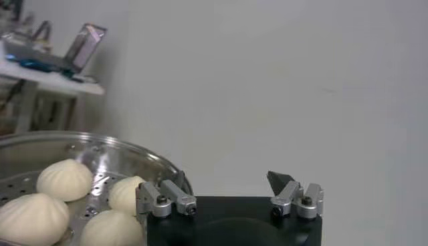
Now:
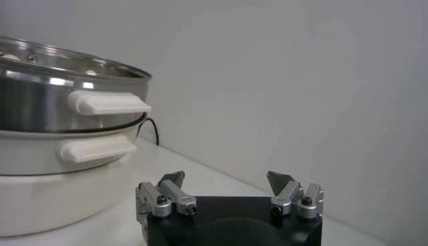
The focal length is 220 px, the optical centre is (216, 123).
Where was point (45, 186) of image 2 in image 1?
out of view
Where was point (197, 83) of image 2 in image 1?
[260, 189]
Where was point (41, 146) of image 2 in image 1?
out of view
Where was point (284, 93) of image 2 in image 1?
out of view
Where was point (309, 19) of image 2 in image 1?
out of view
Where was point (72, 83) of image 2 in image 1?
out of view
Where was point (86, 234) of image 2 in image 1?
out of view
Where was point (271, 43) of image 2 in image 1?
[369, 173]
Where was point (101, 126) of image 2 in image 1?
out of view
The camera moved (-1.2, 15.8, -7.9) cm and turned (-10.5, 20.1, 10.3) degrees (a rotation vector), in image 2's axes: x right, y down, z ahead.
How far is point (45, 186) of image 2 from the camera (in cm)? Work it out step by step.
In image 1: out of view, so can't triangulate
Depth: about 25.7 cm
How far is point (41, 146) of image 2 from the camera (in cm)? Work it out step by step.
In image 1: out of view, so can't triangulate
Depth: about 23.8 cm
